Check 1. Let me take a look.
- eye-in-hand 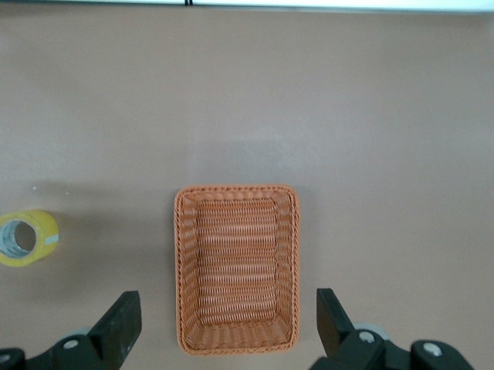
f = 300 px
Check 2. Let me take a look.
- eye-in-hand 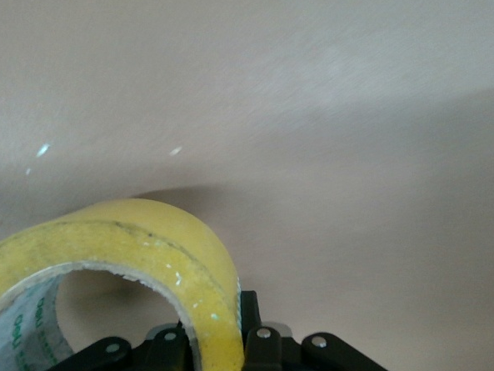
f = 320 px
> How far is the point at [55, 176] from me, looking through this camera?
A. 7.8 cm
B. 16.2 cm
B.
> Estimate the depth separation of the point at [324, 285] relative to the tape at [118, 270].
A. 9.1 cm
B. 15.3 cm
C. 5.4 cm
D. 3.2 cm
A.
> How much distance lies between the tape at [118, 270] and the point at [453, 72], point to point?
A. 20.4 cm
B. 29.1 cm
A.
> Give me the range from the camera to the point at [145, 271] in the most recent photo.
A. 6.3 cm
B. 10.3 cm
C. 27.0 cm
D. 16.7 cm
B.
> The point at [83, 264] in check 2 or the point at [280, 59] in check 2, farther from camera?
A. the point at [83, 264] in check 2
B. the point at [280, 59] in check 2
B.
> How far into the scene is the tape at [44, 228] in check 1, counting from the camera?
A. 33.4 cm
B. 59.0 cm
B.
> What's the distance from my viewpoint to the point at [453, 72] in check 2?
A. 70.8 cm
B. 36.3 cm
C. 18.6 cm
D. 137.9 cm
C.
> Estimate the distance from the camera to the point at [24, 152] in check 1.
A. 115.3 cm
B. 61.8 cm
B.
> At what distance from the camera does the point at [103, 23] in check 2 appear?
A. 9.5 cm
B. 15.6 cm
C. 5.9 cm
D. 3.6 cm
B.
